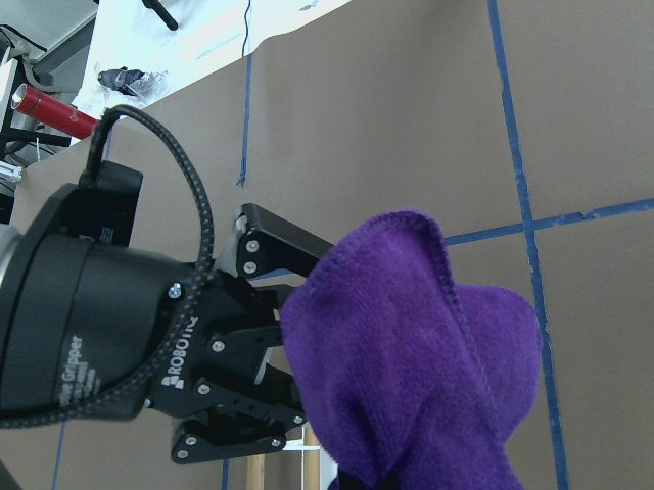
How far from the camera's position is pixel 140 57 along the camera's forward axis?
1.24 m

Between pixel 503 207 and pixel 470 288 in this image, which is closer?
pixel 470 288

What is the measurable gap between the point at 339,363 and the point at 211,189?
686 mm

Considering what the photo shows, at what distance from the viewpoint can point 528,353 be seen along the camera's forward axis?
0.572 ft

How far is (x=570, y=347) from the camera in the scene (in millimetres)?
429

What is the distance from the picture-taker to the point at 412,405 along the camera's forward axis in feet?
0.44

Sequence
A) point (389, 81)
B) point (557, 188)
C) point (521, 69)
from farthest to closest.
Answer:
point (389, 81) > point (521, 69) > point (557, 188)

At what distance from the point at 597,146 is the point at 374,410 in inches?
17.20

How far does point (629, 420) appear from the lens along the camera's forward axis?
390 mm

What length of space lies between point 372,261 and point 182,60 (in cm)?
113.0

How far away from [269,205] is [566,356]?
0.43 metres

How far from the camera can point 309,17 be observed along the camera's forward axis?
0.89m

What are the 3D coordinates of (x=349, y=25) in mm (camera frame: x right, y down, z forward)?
(32, -325, 701)

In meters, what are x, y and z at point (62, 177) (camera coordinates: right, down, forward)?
(-0.624, -0.156, 1.109)

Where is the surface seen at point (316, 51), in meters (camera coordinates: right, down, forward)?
(-0.019, -0.296, 0.727)

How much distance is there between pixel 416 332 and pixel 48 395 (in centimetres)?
15.3

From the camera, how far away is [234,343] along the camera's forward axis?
219mm

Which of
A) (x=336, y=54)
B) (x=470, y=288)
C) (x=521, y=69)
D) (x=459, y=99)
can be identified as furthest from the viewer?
(x=336, y=54)

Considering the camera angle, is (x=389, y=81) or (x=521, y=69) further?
(x=389, y=81)

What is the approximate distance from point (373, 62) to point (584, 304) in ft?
1.37

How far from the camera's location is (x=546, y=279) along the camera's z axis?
17.96 inches

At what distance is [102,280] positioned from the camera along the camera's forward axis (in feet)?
0.65

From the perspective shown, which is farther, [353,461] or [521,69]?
[521,69]
